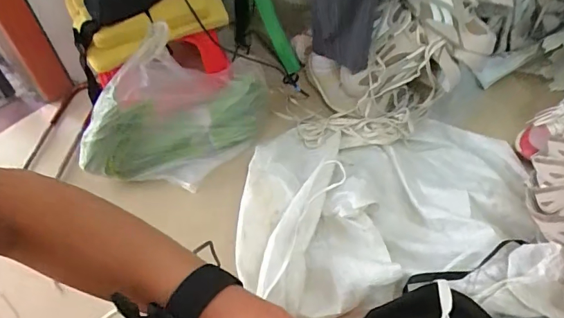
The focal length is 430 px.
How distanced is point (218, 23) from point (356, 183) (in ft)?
1.445

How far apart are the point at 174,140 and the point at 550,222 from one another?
2.349ft

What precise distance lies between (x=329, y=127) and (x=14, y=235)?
29.32 inches

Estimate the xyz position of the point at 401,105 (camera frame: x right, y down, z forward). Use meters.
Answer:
(0.273, -0.122, 0.980)

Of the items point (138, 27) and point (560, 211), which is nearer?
point (560, 211)

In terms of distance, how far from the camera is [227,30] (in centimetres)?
120.9

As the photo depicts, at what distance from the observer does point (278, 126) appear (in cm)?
101.5

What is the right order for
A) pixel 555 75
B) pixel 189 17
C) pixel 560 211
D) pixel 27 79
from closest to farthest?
1. pixel 560 211
2. pixel 189 17
3. pixel 555 75
4. pixel 27 79

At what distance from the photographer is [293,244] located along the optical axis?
74.0 centimetres

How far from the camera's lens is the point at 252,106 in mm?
1008

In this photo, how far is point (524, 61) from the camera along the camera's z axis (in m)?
1.061

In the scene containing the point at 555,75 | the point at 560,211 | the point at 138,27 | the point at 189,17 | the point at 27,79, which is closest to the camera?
the point at 560,211

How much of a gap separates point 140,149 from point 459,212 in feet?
2.119

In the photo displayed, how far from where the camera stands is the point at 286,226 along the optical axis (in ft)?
2.464

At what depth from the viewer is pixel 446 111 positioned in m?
1.037

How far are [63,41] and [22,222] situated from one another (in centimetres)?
97.0

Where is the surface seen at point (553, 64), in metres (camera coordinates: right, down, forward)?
(0.653, -0.227, 1.018)

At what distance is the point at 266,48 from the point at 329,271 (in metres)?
0.694

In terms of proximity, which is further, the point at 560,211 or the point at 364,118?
the point at 364,118

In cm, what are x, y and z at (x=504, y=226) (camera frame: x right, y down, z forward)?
(41.0, 12.5, 78.2)

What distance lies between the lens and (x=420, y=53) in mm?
883

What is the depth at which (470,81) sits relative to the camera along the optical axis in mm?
1009

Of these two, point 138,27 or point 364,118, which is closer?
point 138,27
